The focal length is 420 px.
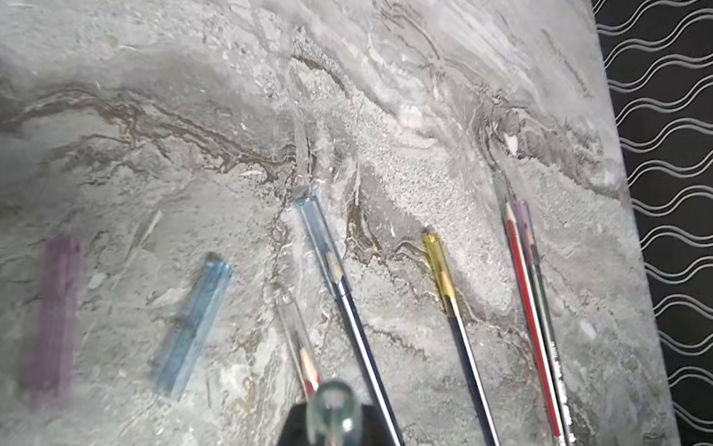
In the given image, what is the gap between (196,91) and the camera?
0.170 metres

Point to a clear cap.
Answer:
[334,416]

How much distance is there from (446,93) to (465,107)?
2.4 centimetres

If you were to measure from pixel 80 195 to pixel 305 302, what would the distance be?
0.321ft

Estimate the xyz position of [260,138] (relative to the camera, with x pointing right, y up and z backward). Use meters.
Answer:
(-0.044, 0.036, -0.188)

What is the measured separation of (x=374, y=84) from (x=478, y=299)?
0.147 meters

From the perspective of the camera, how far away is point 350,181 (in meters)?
0.222

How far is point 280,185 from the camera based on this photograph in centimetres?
19.2

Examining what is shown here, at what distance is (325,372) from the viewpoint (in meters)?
0.195

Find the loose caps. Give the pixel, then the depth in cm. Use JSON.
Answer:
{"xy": [194, 323], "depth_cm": 15.7}

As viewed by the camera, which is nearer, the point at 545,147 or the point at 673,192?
the point at 545,147

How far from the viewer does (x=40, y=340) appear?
12.6 centimetres

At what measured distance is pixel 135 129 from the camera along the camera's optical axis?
0.497 feet

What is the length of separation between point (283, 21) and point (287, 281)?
0.120 metres

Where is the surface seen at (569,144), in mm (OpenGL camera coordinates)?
(218, 78, -440)

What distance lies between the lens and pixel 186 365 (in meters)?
0.153

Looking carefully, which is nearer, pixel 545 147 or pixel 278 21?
pixel 278 21

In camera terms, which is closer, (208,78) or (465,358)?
(208,78)

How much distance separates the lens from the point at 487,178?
319 mm
